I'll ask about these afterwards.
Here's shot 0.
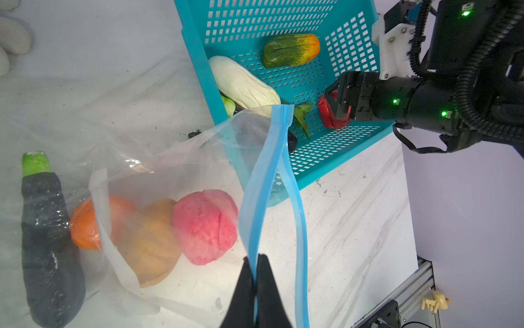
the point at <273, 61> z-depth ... 31.6 cm.
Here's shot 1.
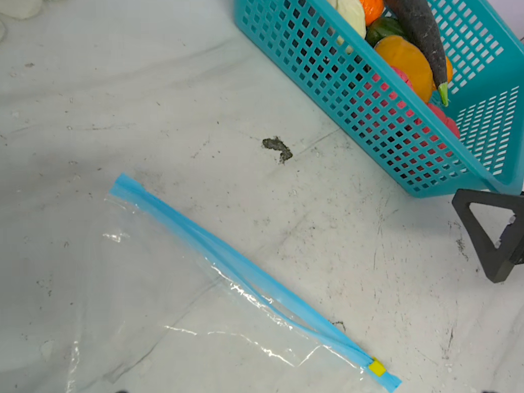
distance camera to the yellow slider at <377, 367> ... 28.3 cm.
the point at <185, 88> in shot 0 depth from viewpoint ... 27.9 cm.
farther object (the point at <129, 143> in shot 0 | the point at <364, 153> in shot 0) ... The point at <364, 153> in shot 0.
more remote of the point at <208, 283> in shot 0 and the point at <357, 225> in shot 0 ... The point at <357, 225> in shot 0.
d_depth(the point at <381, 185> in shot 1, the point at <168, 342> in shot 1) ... 12.9 cm.
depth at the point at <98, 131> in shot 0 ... 23.1 cm.
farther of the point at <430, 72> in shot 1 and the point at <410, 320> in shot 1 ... The point at <430, 72> in shot 1.
